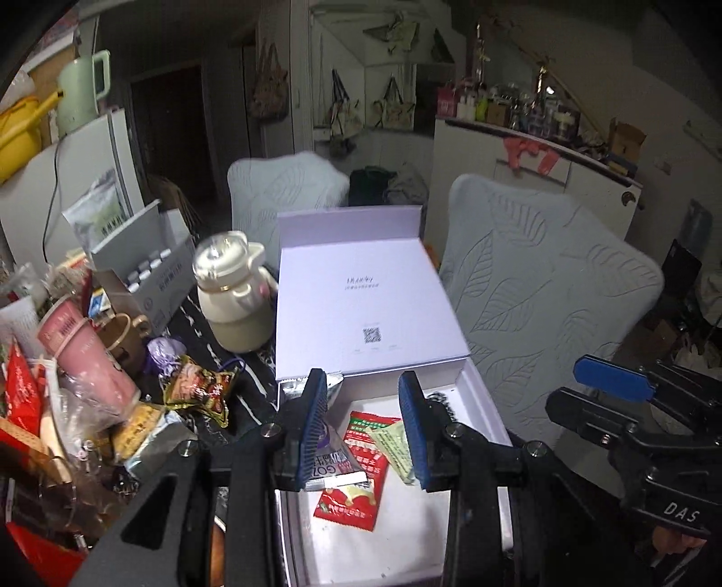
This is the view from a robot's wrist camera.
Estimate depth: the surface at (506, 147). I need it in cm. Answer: 104.9 centimeters, roughly.
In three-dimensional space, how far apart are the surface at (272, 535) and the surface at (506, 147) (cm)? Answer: The distance is about 148.8 centimeters.
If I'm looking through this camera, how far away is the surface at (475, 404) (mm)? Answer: Its depth is about 288 millimeters.
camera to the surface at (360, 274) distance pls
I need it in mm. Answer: Looks like 385 millimeters.
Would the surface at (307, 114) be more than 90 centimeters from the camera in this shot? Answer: yep
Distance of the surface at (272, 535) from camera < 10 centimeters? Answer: yep
